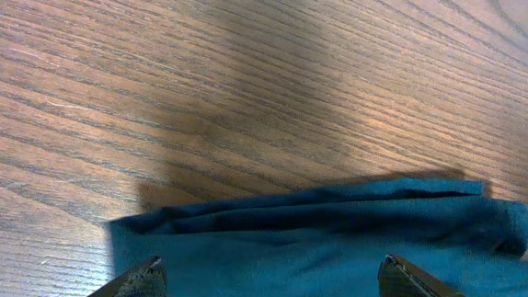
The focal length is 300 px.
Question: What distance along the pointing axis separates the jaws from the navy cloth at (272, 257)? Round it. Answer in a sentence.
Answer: Ignoring sideways offset, the navy cloth is ahead of the fingertips along the gripper's axis by 3 inches.

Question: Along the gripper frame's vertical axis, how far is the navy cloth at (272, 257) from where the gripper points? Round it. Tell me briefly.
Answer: You'd move 2 inches down.

